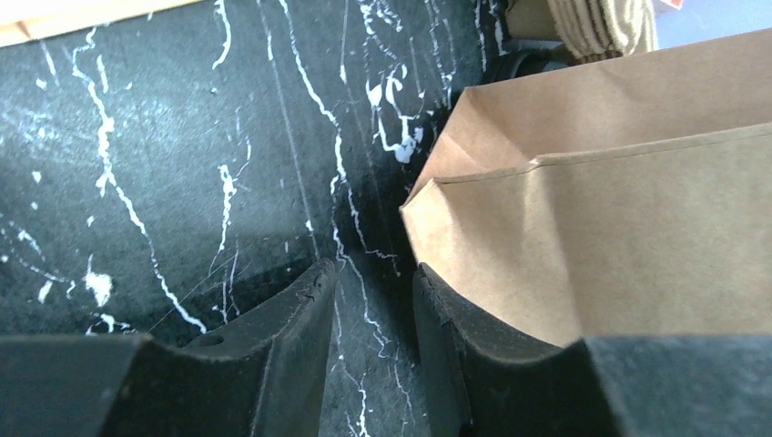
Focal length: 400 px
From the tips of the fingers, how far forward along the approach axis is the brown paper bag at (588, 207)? That'd be 0.011 m.
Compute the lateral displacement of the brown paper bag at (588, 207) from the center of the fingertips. About 0.077 m right.
